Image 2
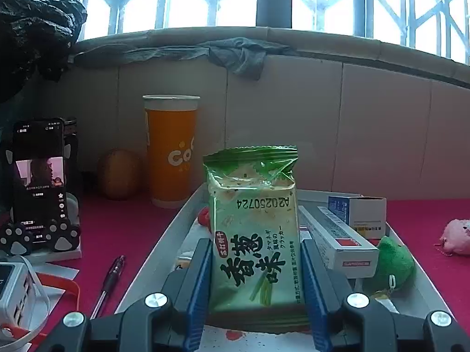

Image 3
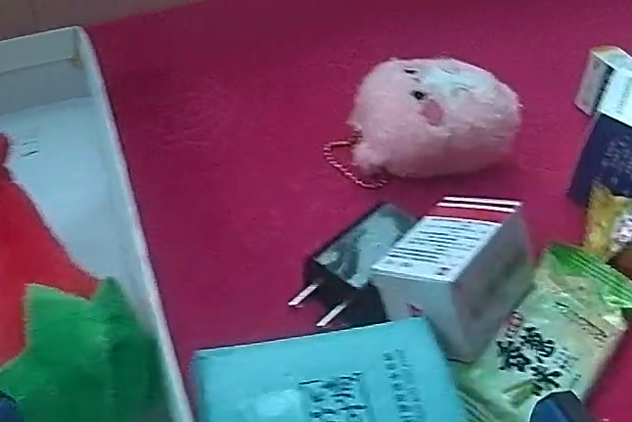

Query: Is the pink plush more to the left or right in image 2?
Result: Right.
